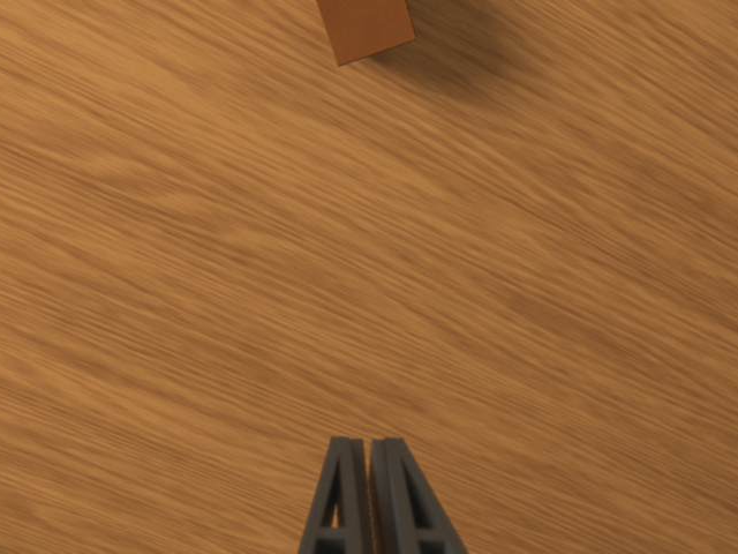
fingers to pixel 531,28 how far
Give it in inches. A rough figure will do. 12 inches.
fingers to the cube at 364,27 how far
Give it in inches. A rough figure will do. 10 inches.
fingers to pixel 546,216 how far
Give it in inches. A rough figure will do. 13 inches.
